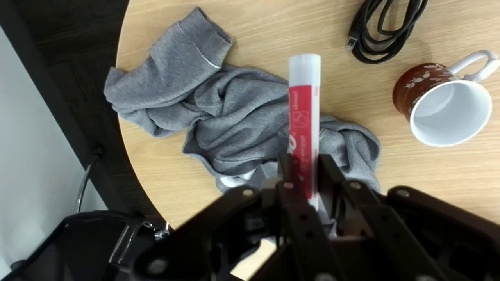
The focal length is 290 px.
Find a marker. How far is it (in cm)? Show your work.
Position in the image: (304, 109)
Edge pixels: (289, 131), (319, 132)
Size in the image = √((319 - 289)² + (132 - 131)²) = 30 px
Real size ≈ 1.7 cm
Depth = focal length · real size / size in the image = 290 · 1.7 / 30 = 16.4 cm
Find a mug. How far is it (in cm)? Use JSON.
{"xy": [422, 83], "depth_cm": 38.4}
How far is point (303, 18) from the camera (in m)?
0.423
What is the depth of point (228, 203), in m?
0.112
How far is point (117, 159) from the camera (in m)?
1.516
